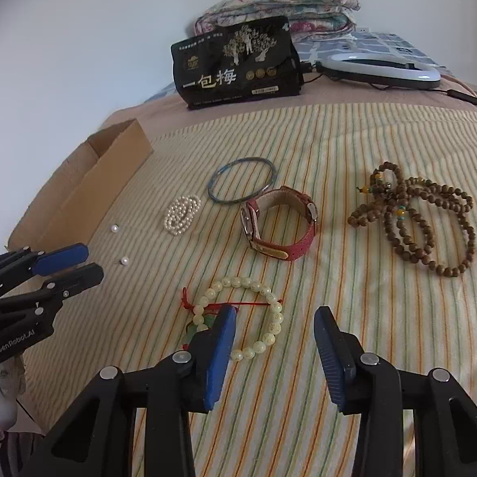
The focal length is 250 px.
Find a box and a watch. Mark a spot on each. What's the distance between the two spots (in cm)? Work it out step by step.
Box: pixel (70, 206), depth ~ 21.4 cm
Watch: pixel (290, 197), depth ~ 19.6 cm
Gap in the image plane ~ 24.5 cm
Depth gap = 21.4 - 19.6 = 1.8 cm
Distance = sqrt(gap in the image plane**2 + depth gap**2) = sqrt(24.5**2 + 1.8**2) = 24.6 cm
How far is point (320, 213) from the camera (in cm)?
19.7
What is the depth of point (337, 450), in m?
0.099
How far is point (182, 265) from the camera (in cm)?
19.8
